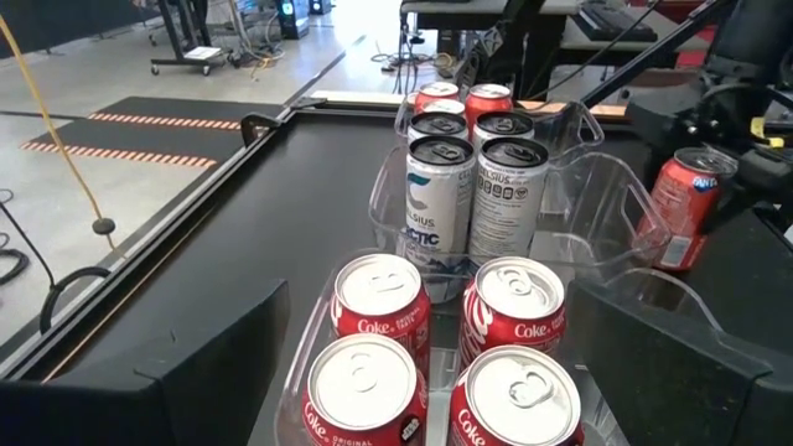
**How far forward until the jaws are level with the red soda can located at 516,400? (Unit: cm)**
5.3

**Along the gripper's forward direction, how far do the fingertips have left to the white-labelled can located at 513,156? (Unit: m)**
0.222

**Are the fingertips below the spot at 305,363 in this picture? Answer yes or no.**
No

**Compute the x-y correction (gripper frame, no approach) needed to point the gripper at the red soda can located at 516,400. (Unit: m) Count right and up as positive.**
0.044, -0.086

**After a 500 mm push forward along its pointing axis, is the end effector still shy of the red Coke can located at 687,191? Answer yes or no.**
No

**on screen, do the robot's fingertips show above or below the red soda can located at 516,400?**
Above

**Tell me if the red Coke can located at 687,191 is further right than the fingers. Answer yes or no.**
Yes

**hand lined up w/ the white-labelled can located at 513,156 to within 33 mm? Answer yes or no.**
No

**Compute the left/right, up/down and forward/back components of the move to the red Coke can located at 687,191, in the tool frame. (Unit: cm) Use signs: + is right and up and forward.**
26.3, -4.2, 27.3

